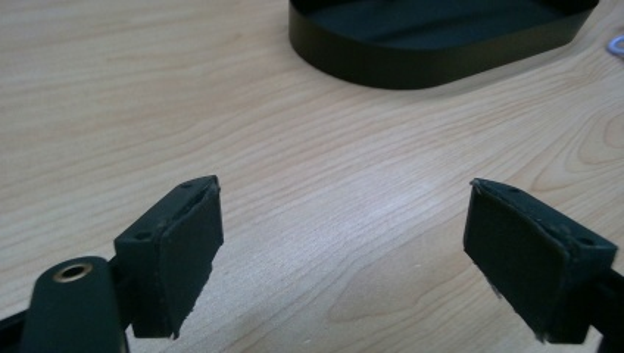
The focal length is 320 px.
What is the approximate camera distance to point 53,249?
0.134 metres

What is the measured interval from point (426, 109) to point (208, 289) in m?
0.169

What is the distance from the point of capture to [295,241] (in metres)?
0.142

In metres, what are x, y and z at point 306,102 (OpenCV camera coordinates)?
(-0.004, -0.049, 0.208)

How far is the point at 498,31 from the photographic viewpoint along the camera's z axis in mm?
292

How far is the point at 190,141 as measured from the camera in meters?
0.180

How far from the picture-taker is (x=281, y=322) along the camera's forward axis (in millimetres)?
120

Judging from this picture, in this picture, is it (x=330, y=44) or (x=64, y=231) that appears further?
(x=330, y=44)

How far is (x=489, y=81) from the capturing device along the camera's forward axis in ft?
0.774

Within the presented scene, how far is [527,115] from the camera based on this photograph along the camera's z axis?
21.2 cm

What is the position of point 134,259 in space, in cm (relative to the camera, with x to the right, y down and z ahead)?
(-3.6, 1.7, 6.5)

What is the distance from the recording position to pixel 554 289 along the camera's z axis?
0.065m

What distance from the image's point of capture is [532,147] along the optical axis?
191mm

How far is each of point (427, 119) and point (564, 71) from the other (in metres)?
0.145

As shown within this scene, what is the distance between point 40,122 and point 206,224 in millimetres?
167

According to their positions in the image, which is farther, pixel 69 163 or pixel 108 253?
pixel 69 163

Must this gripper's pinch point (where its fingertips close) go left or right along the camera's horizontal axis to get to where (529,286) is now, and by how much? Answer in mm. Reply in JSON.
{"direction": "right", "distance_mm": 39}

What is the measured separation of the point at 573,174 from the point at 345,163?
12.9 centimetres

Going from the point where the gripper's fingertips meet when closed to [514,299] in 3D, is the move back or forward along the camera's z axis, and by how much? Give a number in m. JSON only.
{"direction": "back", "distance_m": 0.037}

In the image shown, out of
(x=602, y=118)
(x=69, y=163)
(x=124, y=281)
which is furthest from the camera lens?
(x=602, y=118)

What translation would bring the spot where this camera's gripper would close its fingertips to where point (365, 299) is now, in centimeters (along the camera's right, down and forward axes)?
(1.2, 4.2, 1.4)

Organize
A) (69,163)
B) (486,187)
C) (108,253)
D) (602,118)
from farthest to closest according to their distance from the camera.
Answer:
1. (602,118)
2. (69,163)
3. (108,253)
4. (486,187)

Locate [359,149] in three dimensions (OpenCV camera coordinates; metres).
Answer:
(0.027, -0.016, 0.183)

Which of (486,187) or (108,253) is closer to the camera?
(486,187)

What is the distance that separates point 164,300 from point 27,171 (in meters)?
0.149

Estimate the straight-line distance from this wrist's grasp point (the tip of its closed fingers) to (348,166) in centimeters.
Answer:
6.2

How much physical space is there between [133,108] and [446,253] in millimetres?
194
